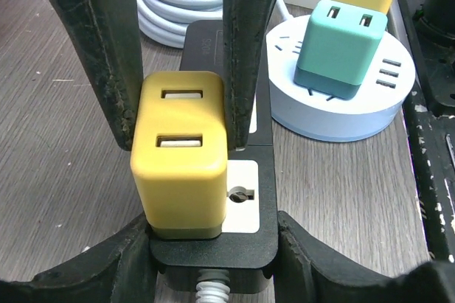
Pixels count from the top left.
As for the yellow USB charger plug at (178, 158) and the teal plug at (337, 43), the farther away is the teal plug.
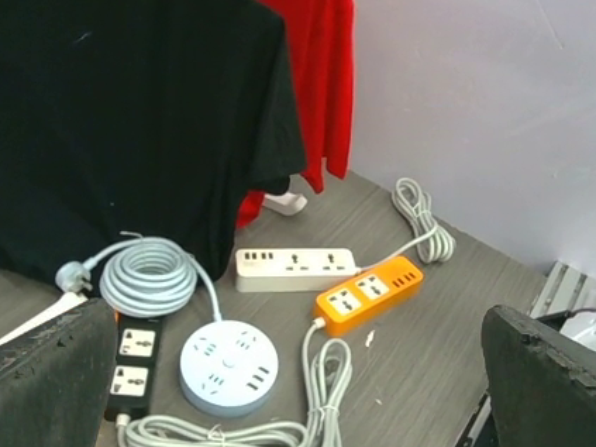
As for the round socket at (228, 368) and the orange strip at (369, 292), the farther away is the orange strip.
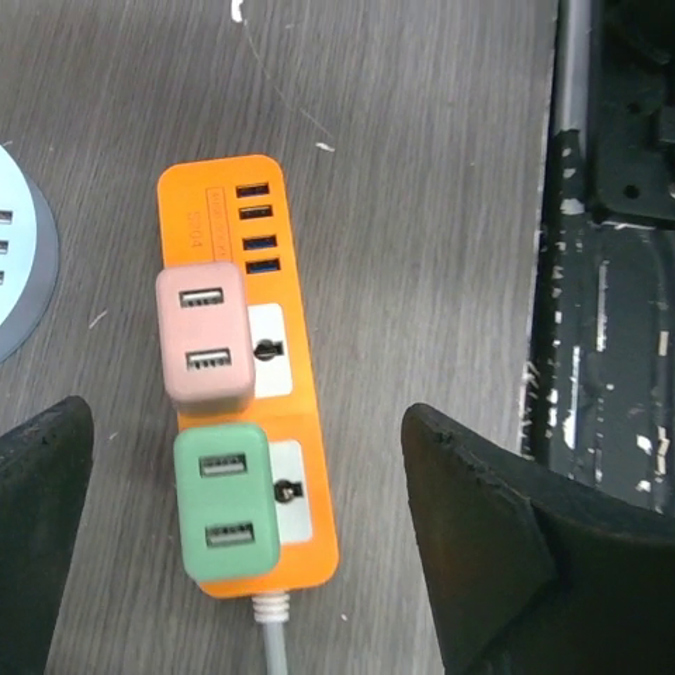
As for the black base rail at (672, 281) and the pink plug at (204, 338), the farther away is the black base rail.
